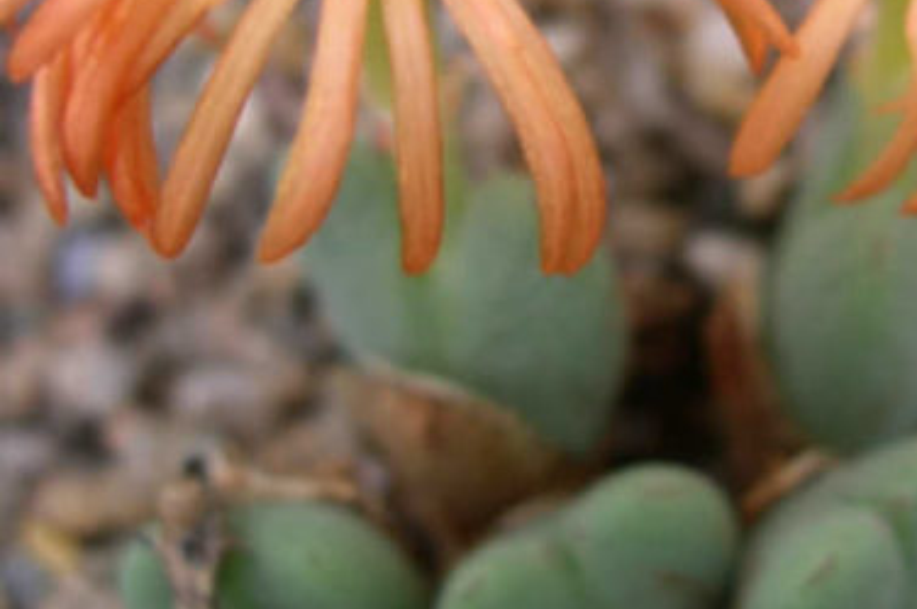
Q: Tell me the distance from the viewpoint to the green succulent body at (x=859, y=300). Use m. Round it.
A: around 0.12 m
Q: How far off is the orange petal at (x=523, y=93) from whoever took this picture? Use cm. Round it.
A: around 10 cm
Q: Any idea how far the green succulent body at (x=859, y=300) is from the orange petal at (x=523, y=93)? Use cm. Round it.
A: around 3 cm
